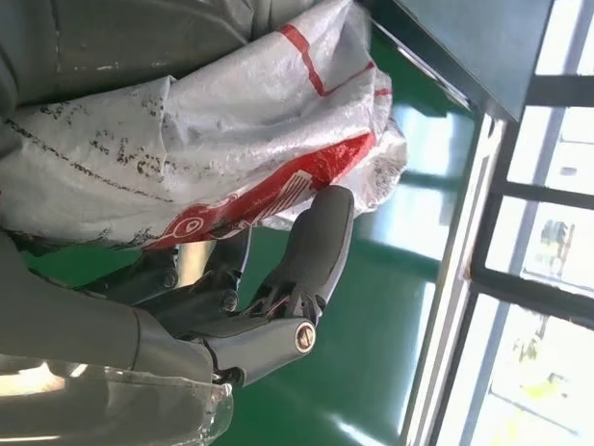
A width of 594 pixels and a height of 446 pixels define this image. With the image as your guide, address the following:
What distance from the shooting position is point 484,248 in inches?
97.35

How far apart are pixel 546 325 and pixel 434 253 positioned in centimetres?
205.1

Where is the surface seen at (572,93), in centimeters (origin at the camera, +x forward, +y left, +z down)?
(239.8, -152.9, -71.9)

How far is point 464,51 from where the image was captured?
461mm

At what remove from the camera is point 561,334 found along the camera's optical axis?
2.26m

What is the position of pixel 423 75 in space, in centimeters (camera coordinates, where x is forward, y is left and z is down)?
(51.1, -15.1, -17.8)

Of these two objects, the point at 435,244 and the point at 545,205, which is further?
the point at 545,205

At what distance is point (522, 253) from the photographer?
7.998ft

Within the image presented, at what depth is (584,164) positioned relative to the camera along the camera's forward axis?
2.33m

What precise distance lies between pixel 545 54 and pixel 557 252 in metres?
1.17

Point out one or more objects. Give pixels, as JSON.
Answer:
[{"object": "package", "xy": [182, 137]}]

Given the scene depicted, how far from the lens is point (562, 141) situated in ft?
7.89

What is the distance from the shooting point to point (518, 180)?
248.6 cm

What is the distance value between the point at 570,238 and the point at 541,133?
0.62 m

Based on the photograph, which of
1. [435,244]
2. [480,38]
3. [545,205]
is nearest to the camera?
[480,38]

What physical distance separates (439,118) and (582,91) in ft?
7.68

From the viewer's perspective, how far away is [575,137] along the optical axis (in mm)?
2375

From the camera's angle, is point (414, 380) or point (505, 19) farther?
point (414, 380)
